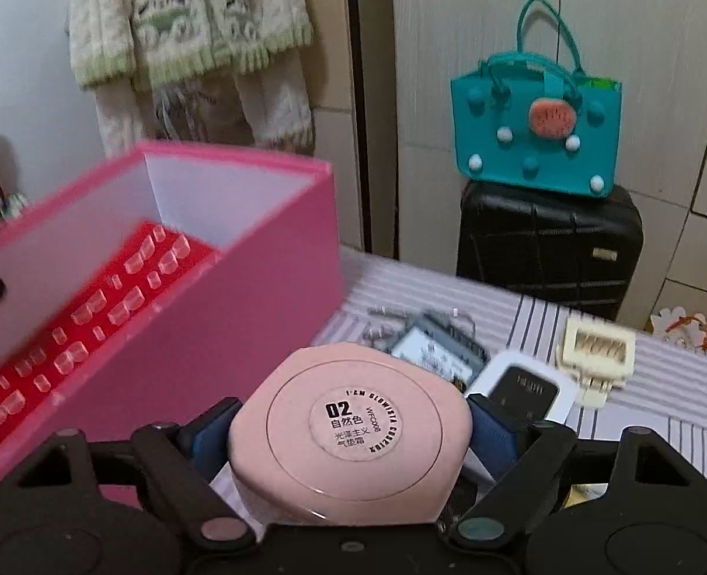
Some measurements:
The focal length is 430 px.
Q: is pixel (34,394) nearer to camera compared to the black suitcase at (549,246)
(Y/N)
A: Y
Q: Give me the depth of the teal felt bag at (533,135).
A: 0.680 metres
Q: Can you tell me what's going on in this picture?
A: A black gripper is holding a pale pink cushion compact above a striped surface with small items on it, with a pink box to the left and a teal bag on a black case behind.
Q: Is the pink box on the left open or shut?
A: Open
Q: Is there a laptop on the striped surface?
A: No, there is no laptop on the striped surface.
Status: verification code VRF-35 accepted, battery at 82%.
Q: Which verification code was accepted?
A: VRF-35
